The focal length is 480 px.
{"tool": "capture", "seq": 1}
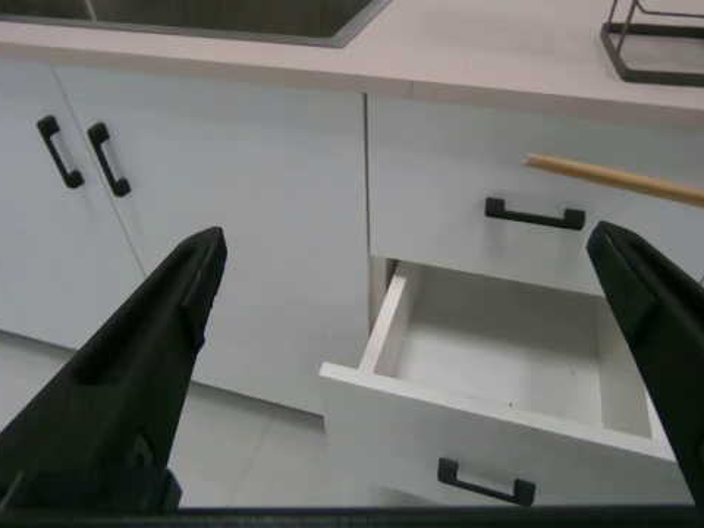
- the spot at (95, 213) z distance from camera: 72 cm
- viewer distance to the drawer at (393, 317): 59 cm
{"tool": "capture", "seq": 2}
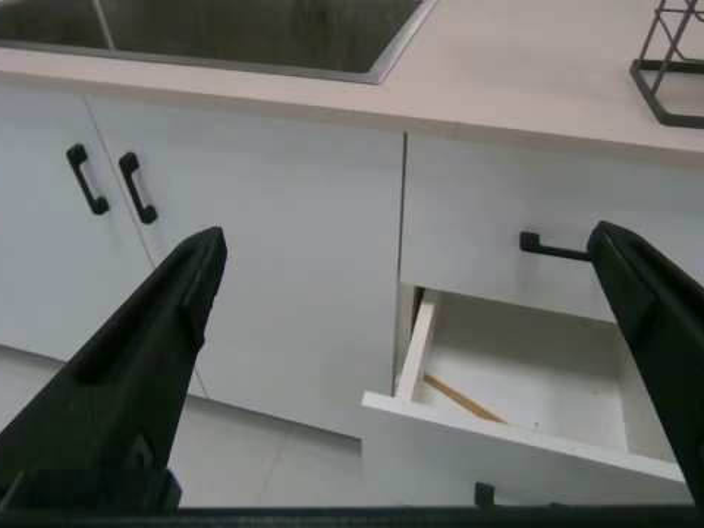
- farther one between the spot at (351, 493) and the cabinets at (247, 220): the spot at (351, 493)
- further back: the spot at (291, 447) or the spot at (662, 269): the spot at (291, 447)
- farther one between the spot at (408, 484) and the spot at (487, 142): the spot at (408, 484)
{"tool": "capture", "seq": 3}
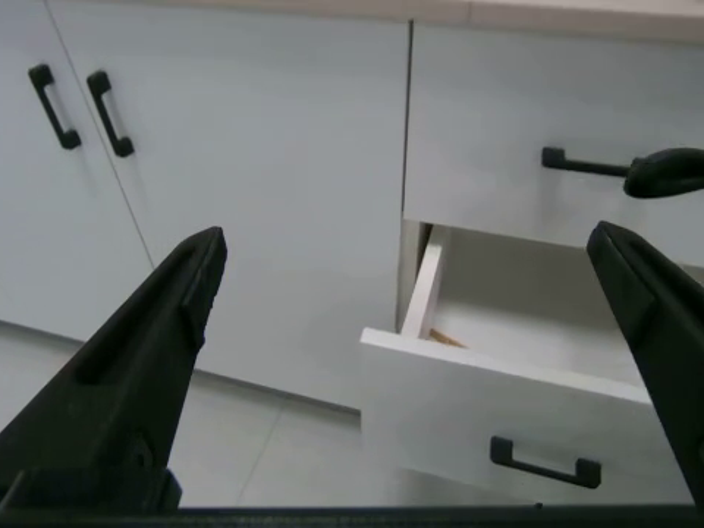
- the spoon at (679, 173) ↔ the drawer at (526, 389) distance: 20 cm
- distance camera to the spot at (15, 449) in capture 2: 7 cm
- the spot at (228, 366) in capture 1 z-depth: 87 cm
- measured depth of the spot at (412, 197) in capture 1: 53 cm
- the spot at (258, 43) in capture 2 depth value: 90 cm
